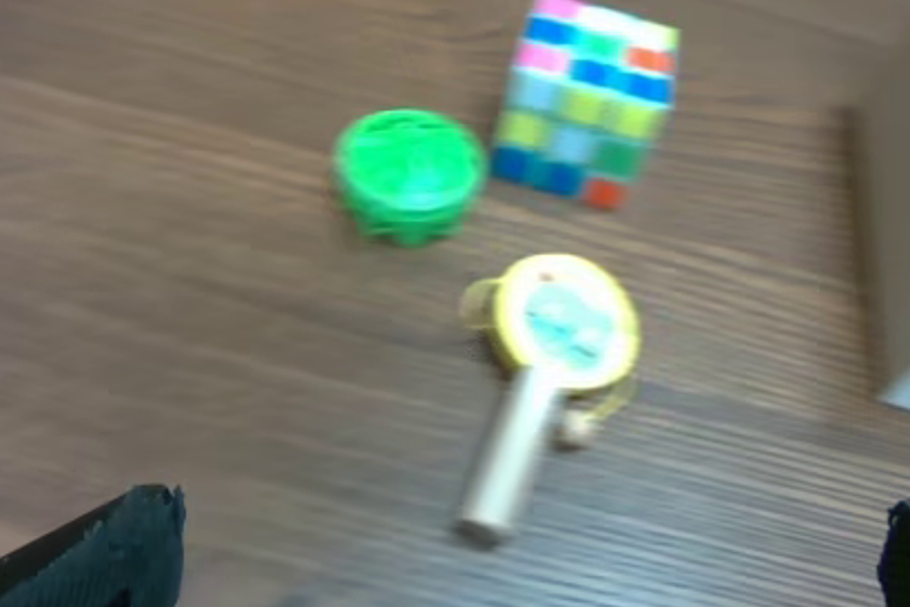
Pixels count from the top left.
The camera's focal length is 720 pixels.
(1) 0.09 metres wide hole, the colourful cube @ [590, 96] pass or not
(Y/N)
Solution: Y
